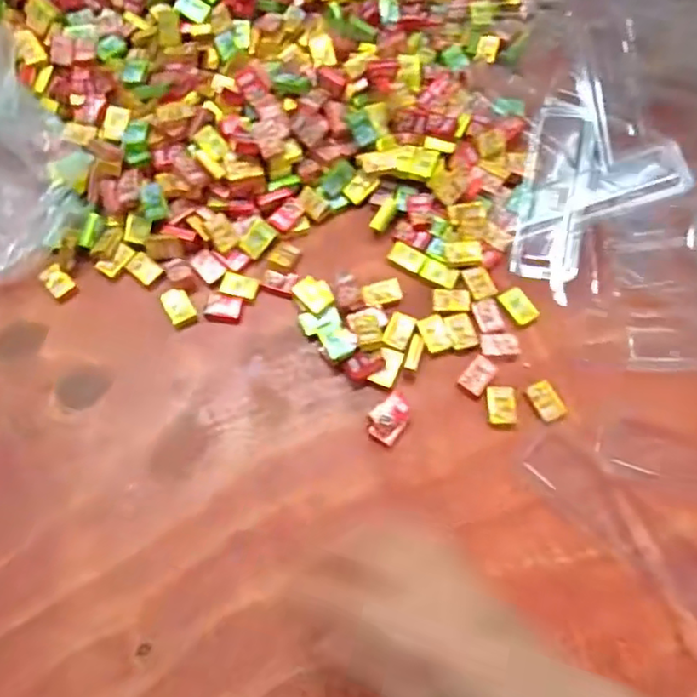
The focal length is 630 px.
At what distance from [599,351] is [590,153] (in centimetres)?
15.2

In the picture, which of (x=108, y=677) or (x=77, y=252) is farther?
(x=77, y=252)

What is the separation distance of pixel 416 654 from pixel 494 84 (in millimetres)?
426

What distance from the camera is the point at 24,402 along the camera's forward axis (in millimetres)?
415

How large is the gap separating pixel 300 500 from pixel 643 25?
0.44 m

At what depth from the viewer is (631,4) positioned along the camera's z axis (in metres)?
0.47

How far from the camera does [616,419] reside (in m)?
0.42

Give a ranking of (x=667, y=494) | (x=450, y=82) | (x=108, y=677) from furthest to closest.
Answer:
(x=450, y=82) → (x=667, y=494) → (x=108, y=677)

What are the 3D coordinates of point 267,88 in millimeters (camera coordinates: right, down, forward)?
(-61, -197, 467)

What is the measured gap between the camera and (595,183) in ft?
1.49

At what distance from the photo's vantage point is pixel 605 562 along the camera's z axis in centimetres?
38.3

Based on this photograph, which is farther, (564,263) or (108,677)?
(564,263)

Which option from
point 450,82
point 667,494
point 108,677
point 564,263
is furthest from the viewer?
point 450,82

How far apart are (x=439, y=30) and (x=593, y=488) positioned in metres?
0.39

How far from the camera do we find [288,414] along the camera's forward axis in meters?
0.42

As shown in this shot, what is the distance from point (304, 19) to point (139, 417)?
0.37 m

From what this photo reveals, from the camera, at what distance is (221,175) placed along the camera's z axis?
0.45 metres

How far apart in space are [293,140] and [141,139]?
11.1 centimetres

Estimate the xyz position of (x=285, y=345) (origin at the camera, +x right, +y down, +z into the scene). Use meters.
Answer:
(-0.043, -0.003, 0.434)

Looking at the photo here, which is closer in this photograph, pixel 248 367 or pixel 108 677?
pixel 108 677

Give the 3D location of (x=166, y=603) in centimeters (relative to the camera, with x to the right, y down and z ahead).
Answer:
(-10.5, 14.6, 37.7)

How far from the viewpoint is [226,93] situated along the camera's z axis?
465 mm

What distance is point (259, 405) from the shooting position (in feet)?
1.37
